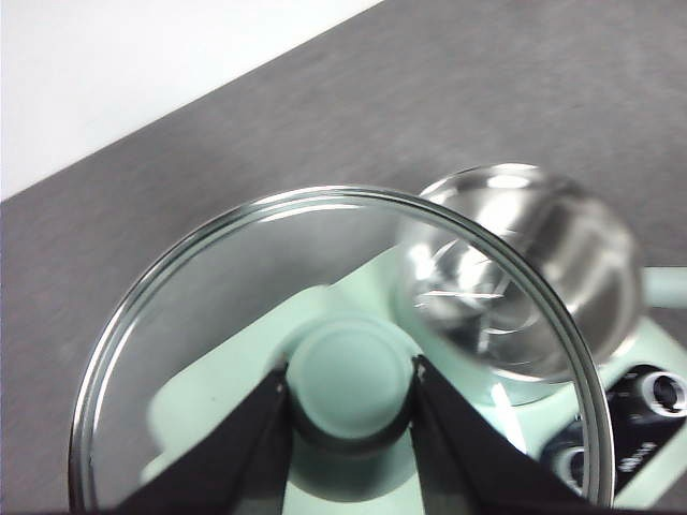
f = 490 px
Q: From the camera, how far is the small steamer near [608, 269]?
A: 33 centimeters
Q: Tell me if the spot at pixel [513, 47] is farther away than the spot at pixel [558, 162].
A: Yes
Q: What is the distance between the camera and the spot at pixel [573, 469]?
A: 32 centimeters
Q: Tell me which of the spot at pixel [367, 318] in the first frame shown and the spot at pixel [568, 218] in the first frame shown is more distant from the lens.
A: The spot at pixel [568, 218] in the first frame shown
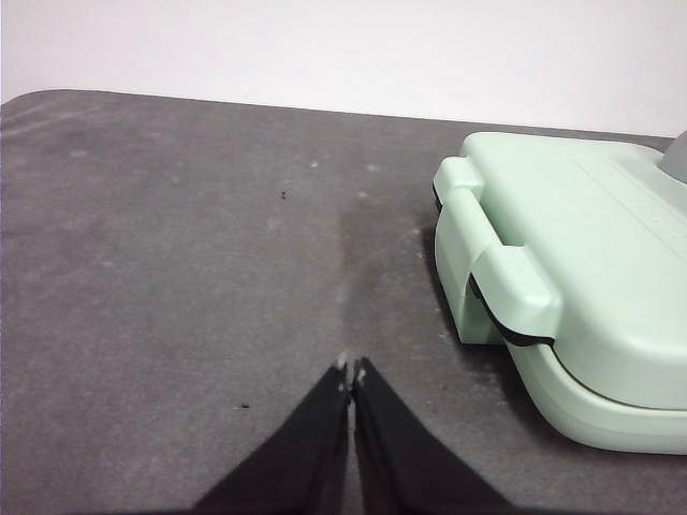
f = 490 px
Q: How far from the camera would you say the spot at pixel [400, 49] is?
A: 66 centimeters
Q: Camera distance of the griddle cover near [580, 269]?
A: 23 centimeters
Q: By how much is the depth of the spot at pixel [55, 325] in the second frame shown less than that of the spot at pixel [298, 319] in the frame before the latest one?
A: 7 centimeters
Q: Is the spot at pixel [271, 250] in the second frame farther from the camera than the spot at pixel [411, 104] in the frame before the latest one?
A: No
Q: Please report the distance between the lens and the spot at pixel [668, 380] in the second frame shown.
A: 19 centimeters
